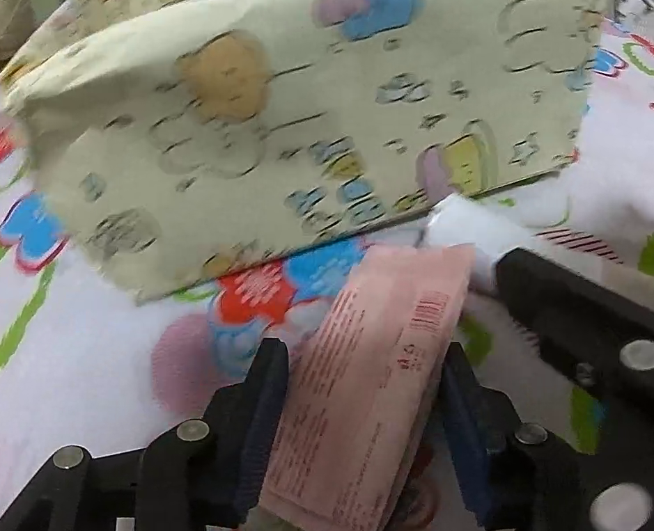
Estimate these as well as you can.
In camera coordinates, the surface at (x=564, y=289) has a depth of 3 in.
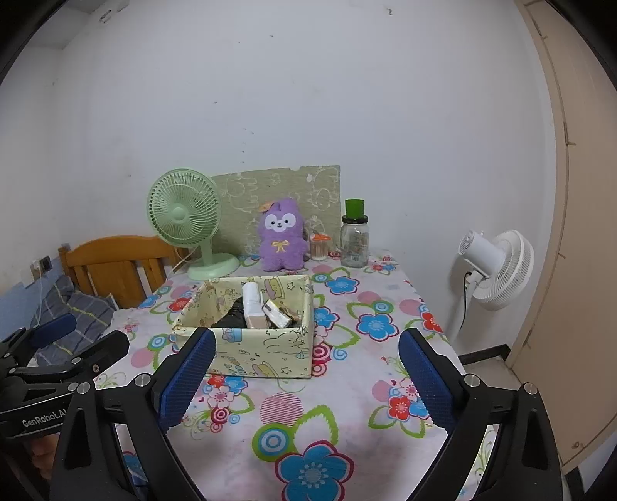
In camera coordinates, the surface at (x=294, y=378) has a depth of 13 in.
